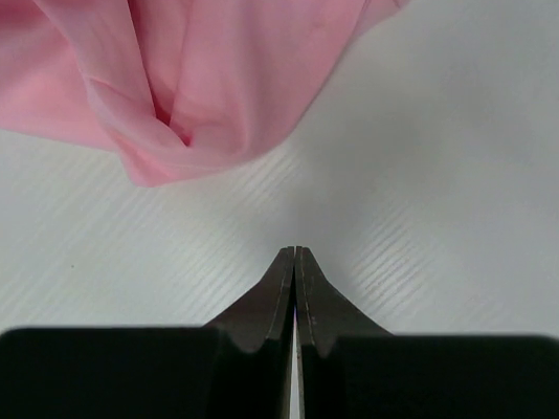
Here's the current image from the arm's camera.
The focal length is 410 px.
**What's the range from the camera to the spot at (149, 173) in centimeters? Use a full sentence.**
The camera's distance to the spot at (149, 173) comes out to 18.7cm.

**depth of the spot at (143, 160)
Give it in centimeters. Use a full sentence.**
The distance from the camera to the spot at (143, 160) is 18.3cm.

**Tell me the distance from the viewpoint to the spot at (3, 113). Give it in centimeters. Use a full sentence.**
Seen from the camera, the spot at (3, 113) lies at a depth of 18.3cm.

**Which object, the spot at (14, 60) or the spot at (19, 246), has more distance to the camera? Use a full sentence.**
Ranking the spot at (14, 60) and the spot at (19, 246) by depth, the farther comes out as the spot at (19, 246).

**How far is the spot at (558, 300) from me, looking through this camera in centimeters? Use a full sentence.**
The image puts the spot at (558, 300) at a depth of 19.0cm.

